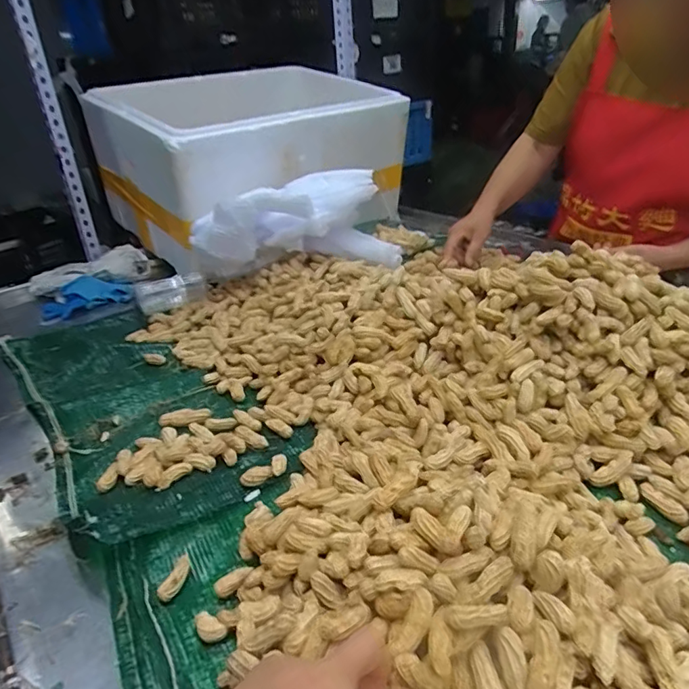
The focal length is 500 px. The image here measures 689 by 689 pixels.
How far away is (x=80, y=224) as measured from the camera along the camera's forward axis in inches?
43.57

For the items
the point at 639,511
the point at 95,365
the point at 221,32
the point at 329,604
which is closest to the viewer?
the point at 329,604

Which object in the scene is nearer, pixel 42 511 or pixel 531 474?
pixel 531 474

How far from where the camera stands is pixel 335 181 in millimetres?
939

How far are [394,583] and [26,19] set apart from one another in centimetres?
115.9

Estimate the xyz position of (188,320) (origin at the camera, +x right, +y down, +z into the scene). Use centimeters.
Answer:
(-27.3, -4.2, 88.2)

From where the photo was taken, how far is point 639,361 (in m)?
0.56

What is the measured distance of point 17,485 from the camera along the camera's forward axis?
1.891ft

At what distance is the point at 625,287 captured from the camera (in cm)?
60.5

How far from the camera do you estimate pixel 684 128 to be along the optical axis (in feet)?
2.79

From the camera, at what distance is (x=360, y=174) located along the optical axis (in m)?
0.91

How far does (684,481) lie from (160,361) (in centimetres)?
70.8

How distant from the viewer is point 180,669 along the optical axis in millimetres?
387

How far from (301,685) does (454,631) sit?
4.25 inches

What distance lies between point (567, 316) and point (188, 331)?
591 mm

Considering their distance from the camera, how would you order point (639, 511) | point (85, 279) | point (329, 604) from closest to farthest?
point (329, 604) < point (639, 511) < point (85, 279)

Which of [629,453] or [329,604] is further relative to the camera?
[629,453]

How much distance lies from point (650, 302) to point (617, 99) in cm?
51.3

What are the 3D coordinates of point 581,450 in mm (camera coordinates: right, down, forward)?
(250, 111, 530)

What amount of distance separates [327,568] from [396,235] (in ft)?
2.87

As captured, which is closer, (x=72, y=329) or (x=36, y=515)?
(x=36, y=515)

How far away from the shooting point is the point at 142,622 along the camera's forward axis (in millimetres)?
417

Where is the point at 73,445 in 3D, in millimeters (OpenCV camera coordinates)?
(-337, 125, 625)
